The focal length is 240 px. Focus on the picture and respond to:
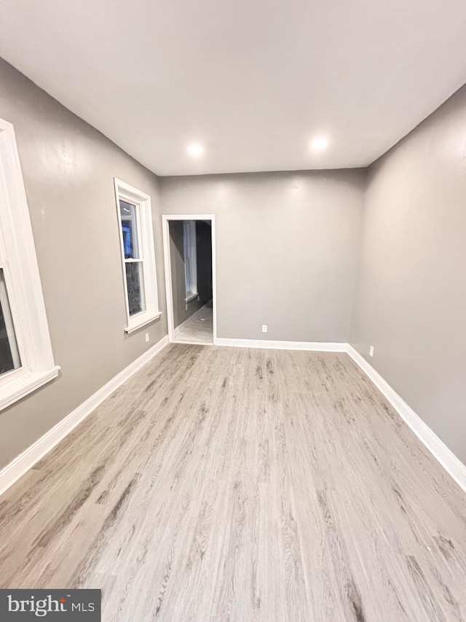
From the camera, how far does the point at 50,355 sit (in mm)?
1824

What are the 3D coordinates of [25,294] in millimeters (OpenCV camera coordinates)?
(-1430, -111, 1669)

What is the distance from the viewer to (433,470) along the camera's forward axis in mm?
1655

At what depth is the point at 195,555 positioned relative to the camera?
1175 mm

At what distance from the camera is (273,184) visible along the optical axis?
3369mm

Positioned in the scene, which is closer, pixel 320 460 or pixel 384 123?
pixel 320 460

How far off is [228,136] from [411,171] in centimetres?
173

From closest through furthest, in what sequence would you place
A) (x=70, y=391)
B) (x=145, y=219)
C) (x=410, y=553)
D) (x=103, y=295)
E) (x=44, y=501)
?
(x=410, y=553)
(x=44, y=501)
(x=70, y=391)
(x=103, y=295)
(x=145, y=219)

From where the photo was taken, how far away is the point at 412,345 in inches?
83.3

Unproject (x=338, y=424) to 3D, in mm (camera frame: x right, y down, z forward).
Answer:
(921, 981, 2102)

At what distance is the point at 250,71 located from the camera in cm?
152

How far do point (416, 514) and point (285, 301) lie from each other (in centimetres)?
263

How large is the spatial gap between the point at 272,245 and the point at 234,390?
2.10 metres

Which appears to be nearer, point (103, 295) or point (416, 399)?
point (416, 399)

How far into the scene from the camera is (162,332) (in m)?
3.82

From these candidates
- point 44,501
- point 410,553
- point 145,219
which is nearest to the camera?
point 410,553

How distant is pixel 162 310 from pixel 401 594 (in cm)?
350

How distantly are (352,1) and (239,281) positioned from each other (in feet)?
9.16

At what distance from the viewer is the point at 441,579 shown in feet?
3.59

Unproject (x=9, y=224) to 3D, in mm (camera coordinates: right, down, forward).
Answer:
(-1445, -555, 1561)

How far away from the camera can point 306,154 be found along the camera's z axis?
2742 mm

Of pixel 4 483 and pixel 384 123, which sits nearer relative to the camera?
pixel 4 483

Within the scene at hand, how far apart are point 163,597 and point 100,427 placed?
53.2 inches
